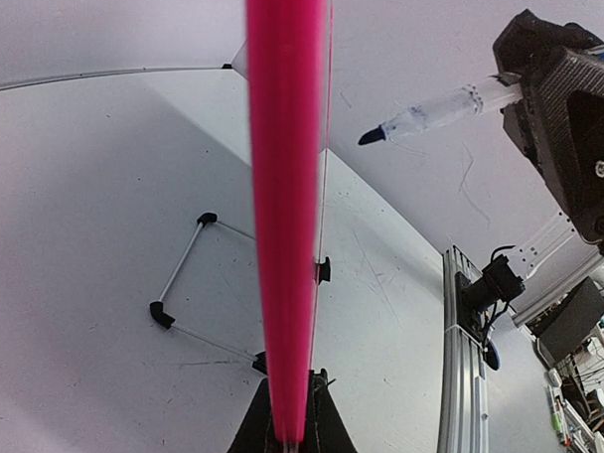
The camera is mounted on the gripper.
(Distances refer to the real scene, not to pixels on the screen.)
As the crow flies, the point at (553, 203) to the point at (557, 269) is 0.20m.
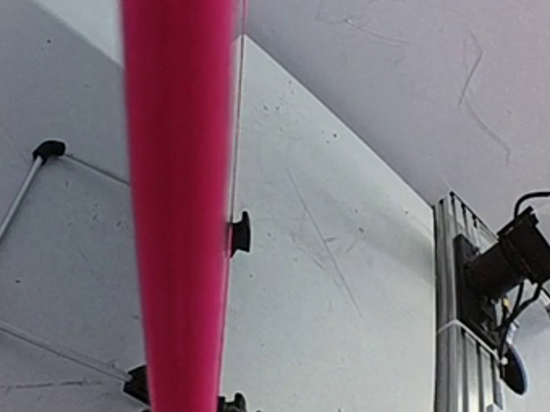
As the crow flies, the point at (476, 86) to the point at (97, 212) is 0.59m.
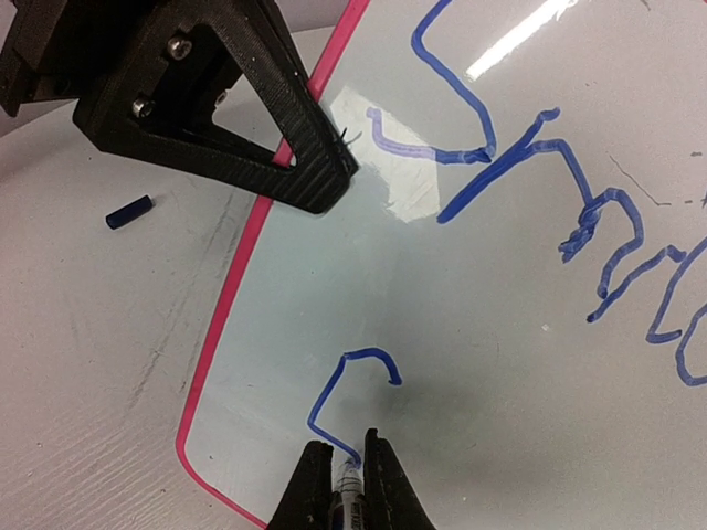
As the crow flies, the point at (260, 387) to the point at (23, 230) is 0.29m.
